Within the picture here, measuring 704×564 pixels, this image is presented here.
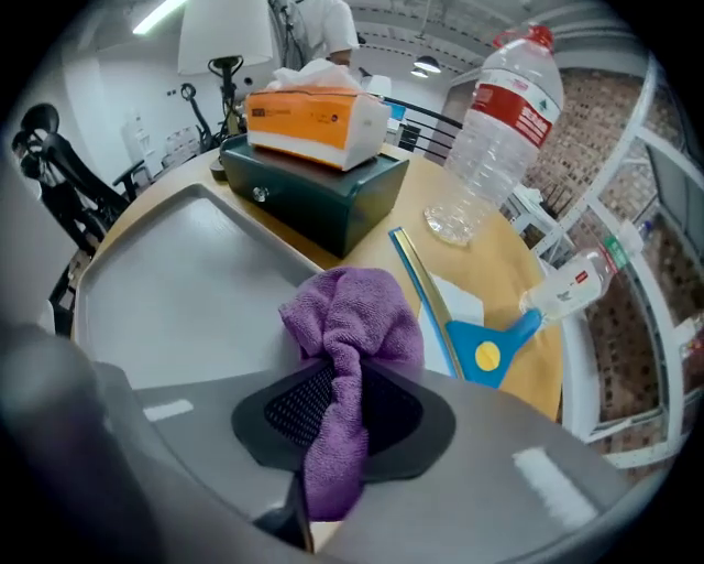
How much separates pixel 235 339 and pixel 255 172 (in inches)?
7.25

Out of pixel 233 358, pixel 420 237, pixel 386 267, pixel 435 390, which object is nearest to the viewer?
pixel 435 390

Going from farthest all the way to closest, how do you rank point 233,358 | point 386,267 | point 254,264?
point 386,267 → point 254,264 → point 233,358

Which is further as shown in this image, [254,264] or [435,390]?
[254,264]

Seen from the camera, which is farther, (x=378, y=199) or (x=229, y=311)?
(x=378, y=199)

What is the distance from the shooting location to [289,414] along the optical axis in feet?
0.20

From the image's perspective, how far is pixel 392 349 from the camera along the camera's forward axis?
108 millimetres

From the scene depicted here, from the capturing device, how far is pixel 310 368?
89 millimetres

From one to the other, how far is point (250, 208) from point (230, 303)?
152 mm

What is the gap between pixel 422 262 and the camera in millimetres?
195

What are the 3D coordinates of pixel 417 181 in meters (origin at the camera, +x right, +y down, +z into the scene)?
(0.154, -0.224, 0.333)

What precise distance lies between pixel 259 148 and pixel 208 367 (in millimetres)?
265

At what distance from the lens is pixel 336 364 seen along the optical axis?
99 millimetres

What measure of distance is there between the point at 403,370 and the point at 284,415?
0.07m

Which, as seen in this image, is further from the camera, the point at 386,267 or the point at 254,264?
the point at 386,267

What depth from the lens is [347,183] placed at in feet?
0.47

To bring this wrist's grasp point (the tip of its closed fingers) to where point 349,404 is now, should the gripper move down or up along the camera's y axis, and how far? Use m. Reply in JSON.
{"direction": "down", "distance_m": 0.025}

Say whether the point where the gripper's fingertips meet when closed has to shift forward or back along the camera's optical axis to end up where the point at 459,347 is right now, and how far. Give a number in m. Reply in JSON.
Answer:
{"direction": "forward", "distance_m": 0.028}

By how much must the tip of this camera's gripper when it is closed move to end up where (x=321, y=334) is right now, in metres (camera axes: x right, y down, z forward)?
(-0.013, -0.015, 0.005)

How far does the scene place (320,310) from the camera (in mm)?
117

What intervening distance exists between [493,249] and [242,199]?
439mm

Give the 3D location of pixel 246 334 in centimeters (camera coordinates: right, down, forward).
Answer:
(-8.3, 4.4, 11.8)

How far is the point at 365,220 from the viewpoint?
0.564 ft

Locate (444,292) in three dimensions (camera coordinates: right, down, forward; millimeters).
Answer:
(110, 15, 178)

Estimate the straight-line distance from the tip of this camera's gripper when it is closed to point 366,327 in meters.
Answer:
0.03

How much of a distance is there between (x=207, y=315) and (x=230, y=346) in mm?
38

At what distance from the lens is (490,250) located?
0.25 m
